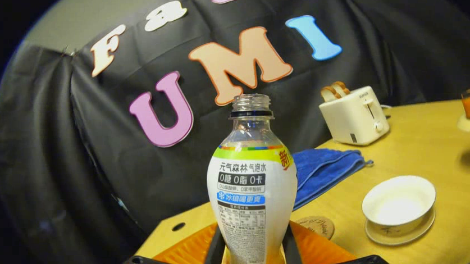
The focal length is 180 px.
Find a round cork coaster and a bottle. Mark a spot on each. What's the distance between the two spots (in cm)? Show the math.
Round cork coaster: at (315, 223), depth ≈ 23.5 cm
Bottle: at (251, 169), depth ≈ 8.9 cm
Gap across the image ≈ 14.9 cm
Depth gap = 23.5 - 8.9 = 14.6 cm
Straight-line distance = √(gap across the image² + depth gap²) = √(14.9² + 14.6²) = 20.9 cm
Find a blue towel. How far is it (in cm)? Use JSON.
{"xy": [325, 165], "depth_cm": 35.2}
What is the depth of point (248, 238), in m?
0.097
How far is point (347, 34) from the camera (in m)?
0.609
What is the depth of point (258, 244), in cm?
9.9
